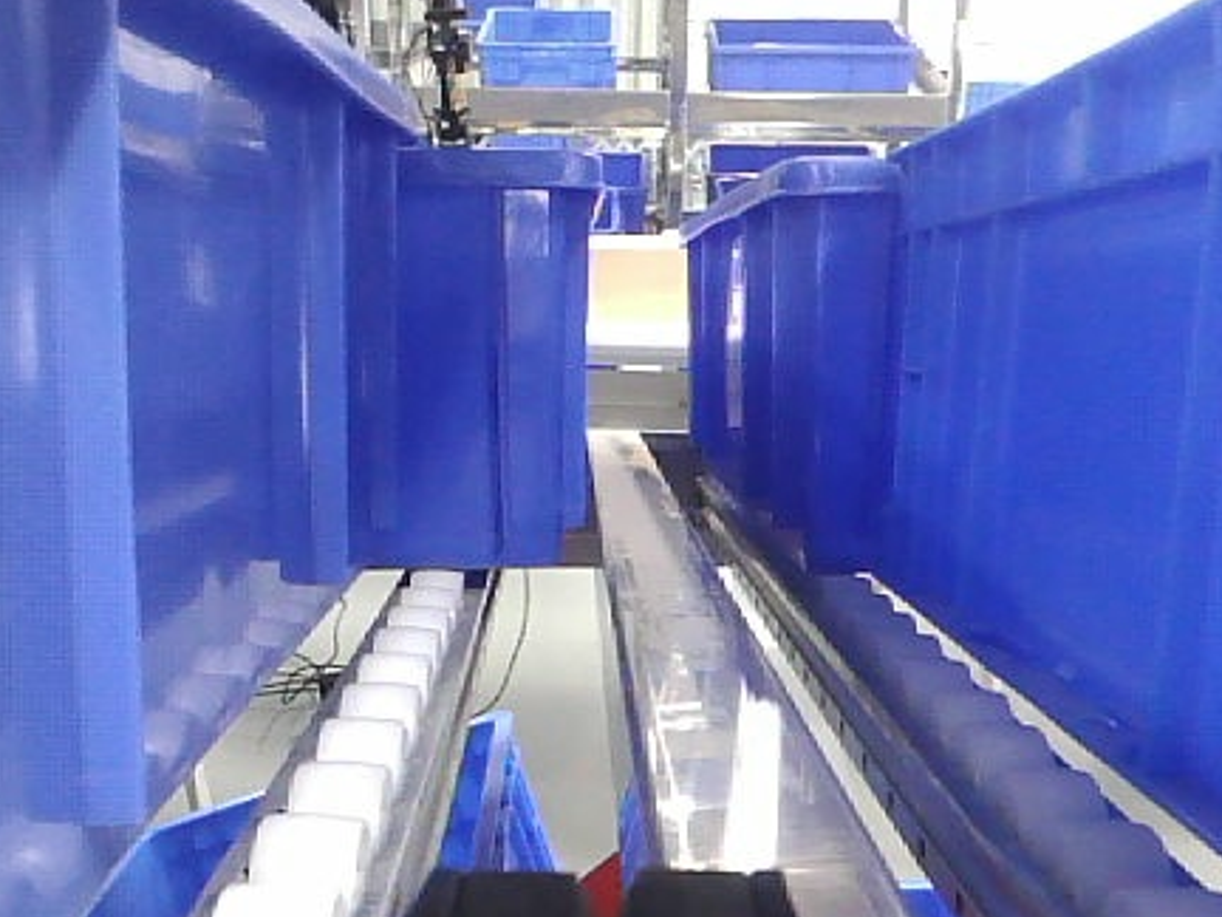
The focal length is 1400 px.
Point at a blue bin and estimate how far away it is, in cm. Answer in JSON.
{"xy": [796, 256], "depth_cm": 59.5}
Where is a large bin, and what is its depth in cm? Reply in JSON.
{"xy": [1212, 440], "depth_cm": 29.3}
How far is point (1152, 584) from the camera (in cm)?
32.7
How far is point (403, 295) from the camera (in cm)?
56.4
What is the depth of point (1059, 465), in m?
0.389
